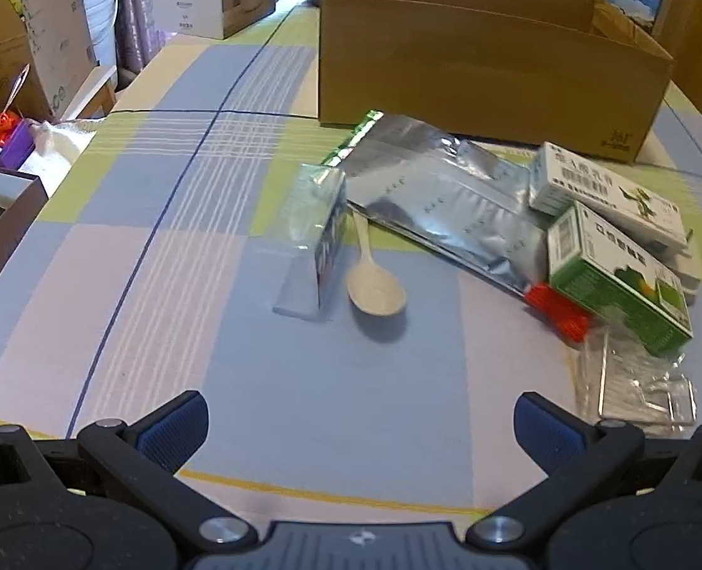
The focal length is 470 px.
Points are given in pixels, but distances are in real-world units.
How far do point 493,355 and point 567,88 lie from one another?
0.27 meters

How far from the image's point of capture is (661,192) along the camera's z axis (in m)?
0.40

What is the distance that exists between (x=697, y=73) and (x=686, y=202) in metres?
0.65

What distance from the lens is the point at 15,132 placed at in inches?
30.78

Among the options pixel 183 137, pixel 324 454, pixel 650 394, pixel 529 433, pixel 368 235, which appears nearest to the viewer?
pixel 529 433

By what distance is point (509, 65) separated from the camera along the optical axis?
0.36 meters

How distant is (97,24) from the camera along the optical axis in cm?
117.5

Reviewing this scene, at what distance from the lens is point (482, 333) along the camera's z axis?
282 millimetres

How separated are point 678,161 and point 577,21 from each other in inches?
8.76

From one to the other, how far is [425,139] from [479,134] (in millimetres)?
136

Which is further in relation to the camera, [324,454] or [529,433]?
[324,454]

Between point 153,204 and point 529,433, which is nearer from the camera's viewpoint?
point 529,433

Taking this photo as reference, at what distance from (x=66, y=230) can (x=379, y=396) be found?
0.27 metres

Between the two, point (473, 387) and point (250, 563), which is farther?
point (473, 387)

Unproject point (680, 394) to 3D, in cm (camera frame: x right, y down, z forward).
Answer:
(22.2, 7.5, 25.4)

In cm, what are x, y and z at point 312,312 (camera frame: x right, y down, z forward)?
(-2.3, 1.6, 28.6)

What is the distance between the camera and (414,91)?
389 mm

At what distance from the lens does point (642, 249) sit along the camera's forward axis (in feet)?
0.91

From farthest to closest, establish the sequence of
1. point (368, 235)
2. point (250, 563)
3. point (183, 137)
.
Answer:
point (183, 137) > point (368, 235) > point (250, 563)

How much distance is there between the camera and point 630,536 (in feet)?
0.17

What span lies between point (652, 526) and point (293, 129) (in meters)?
0.42

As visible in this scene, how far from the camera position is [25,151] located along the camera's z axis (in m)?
0.82

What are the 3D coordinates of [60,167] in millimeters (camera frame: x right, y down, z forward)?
(-590, -236, 798)
